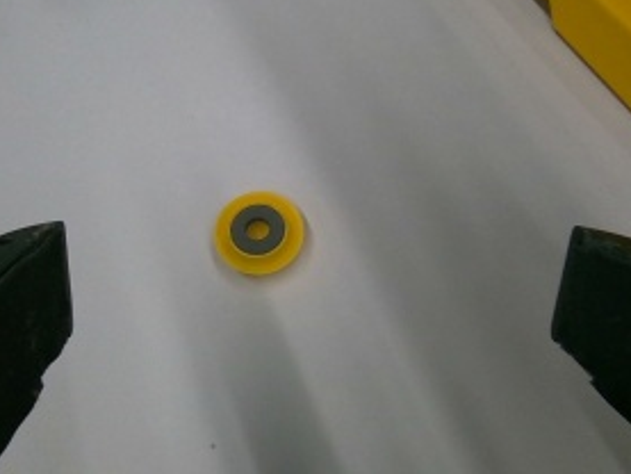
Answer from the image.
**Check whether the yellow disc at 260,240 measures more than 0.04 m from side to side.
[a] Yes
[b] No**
b

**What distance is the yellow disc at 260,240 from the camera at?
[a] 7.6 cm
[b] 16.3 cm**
b

